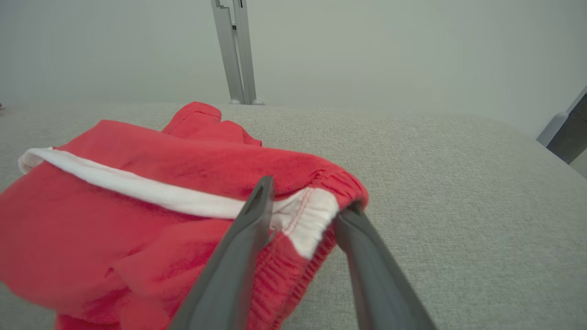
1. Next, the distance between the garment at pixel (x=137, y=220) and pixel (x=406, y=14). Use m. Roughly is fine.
0.64
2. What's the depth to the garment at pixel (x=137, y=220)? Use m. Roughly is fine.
0.14
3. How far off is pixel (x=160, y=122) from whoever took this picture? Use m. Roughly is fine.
0.31
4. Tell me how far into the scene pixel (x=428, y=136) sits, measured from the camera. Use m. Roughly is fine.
0.30
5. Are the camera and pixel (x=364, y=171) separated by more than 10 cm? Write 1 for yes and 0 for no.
1
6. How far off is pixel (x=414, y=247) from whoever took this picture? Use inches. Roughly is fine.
7
